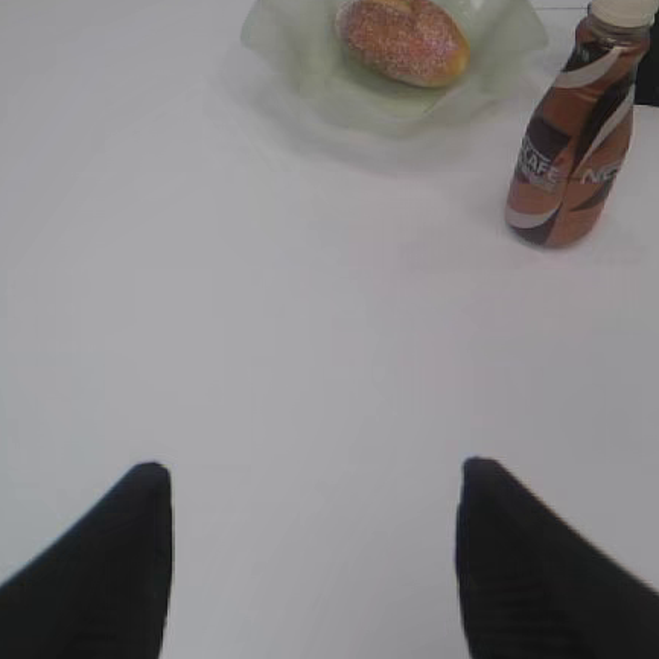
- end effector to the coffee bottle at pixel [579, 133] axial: 0.32 metres
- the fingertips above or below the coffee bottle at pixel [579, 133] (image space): Below
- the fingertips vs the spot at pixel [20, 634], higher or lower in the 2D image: Higher
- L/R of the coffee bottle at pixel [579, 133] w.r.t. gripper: Right
